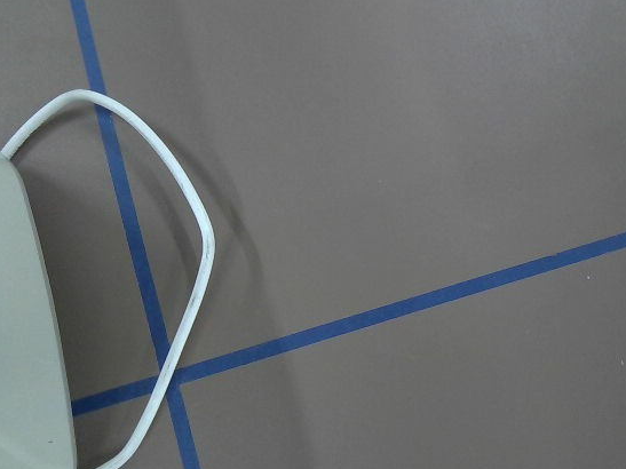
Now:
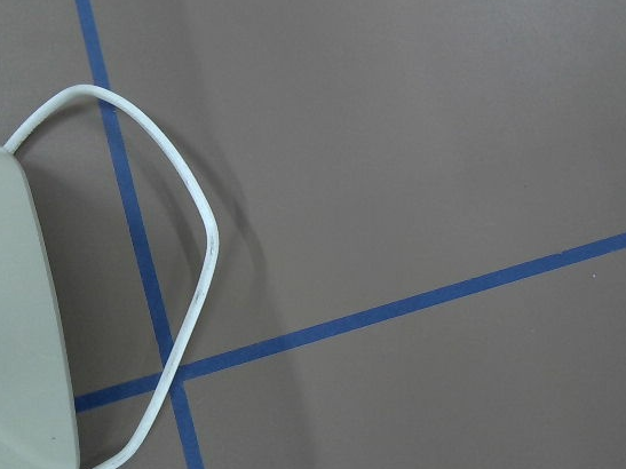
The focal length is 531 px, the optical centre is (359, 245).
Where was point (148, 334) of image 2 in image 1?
[144, 338]
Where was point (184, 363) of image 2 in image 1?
[181, 366]
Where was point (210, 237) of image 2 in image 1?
[205, 241]
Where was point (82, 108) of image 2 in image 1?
[79, 113]
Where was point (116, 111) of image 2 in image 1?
[112, 116]
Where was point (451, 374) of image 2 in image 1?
[447, 376]
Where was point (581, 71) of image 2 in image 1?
[575, 74]
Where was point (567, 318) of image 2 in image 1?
[561, 320]
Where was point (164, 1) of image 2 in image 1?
[159, 6]
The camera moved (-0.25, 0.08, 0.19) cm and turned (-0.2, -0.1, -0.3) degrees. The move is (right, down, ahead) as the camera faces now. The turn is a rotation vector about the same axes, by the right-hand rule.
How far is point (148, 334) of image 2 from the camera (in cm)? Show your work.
Same point in image 1: (144, 338)
Lens distortion: small
Without the rotation = (144, 338) rotated by (0.2, 0.1, 0.3) degrees = (145, 335)
Parallax in x = 145 − 148 = -3 px, too small to triangulate
Depth ≈ 34.8 cm
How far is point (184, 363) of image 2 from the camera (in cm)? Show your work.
Same point in image 1: (181, 366)
Lens distortion: small
Without the rotation = (181, 366) rotated by (0.2, 0.1, 0.3) degrees = (182, 363)
Parallax in x = 182 − 184 = -2 px, too small to triangulate
Depth ≈ 34.6 cm
